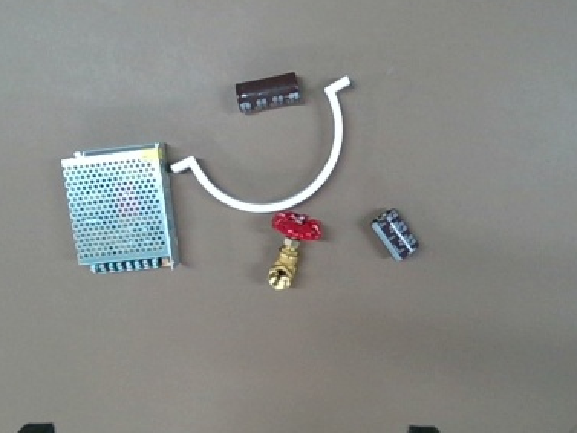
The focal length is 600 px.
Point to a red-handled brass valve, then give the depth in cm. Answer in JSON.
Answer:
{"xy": [291, 247], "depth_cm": 60.9}

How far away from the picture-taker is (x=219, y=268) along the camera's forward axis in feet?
2.09

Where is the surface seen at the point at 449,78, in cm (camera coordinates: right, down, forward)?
(16.1, -13.8, 60.6)

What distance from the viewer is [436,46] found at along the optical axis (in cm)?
60.2

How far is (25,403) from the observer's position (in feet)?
2.17

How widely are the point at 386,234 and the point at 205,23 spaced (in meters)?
0.28

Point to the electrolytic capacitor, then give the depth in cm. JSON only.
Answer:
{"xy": [270, 92], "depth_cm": 58.6}

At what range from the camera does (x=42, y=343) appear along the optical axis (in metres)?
0.65

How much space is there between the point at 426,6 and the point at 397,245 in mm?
239

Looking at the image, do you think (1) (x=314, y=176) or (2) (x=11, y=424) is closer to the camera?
(1) (x=314, y=176)

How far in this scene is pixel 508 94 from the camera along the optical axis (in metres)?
0.61

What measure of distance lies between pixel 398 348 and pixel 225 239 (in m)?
0.22

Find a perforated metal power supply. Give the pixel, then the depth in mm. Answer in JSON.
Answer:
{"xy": [121, 211], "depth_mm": 599}

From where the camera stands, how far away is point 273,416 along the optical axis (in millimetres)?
657

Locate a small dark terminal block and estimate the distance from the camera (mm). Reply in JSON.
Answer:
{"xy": [392, 231], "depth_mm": 605}

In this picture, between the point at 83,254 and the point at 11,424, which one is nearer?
the point at 83,254

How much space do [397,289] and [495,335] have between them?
0.12 meters

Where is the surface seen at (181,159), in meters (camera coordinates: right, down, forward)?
(-0.113, -0.059, 0.623)

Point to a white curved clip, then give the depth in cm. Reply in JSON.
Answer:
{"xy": [335, 143], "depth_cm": 60.0}

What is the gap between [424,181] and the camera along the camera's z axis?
62.0cm

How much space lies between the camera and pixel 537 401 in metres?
0.65
